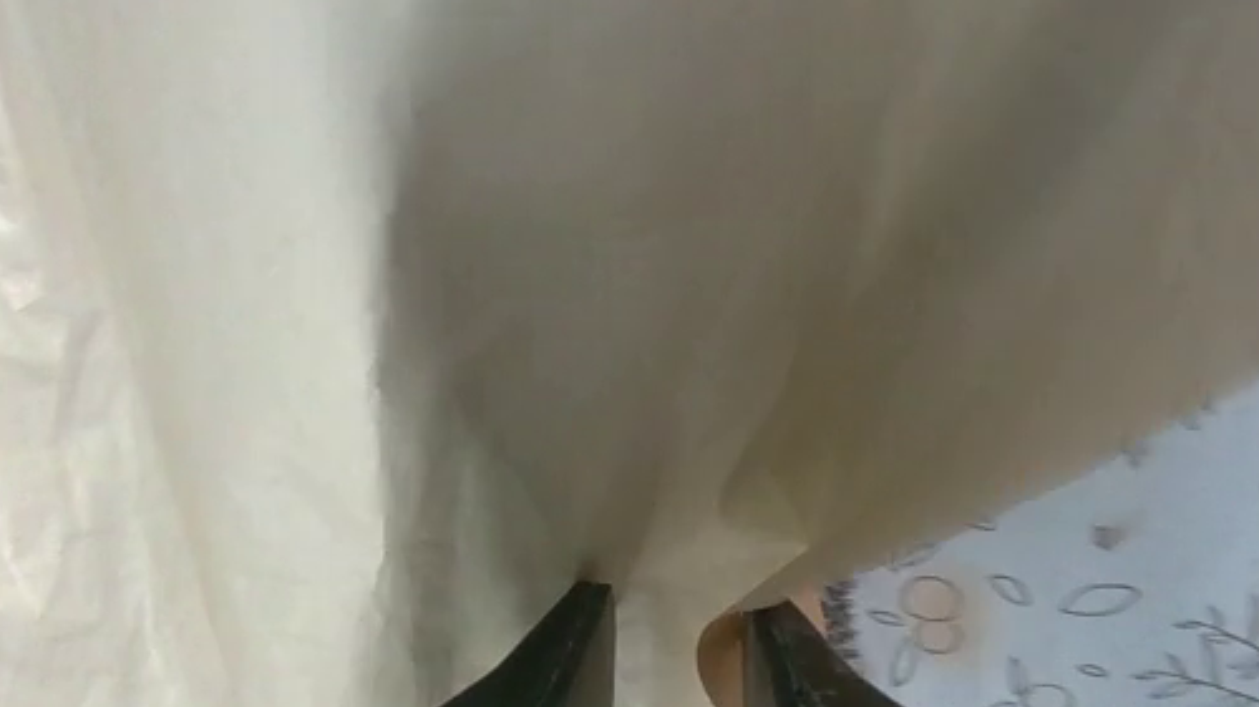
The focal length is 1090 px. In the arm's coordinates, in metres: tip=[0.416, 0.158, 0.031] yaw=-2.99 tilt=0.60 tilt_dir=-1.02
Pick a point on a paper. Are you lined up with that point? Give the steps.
Paper: at (305, 247)
Going straight down, the gripper lands at: (721, 536)
Gap right in the picture ≈ -0.068 m
Gap up in the picture ≈ 0.044 m
Picture right, in the arm's axes = (cos(yaw), sin(yaw)) = (cos(-2.99), sin(-2.99)) = (-0.989, -0.151)
Picture up, in the arm's axes = (-sin(yaw), cos(yaw)) = (0.151, -0.989)
Move = gap right · picture right + gap up · picture up = -0.068 · (-0.989, -0.151) + 0.044 · (0.151, -0.989) = (0.074, -0.033) m
New position = tip + move = (0.416, 0.158) + (0.074, -0.033) = (0.490, 0.125) m
Length of the move = √(0.074² + (-0.033)²) = 0.081 m
Lined up (within 0.02 m)? 0.081 ≥ 0.02, so no
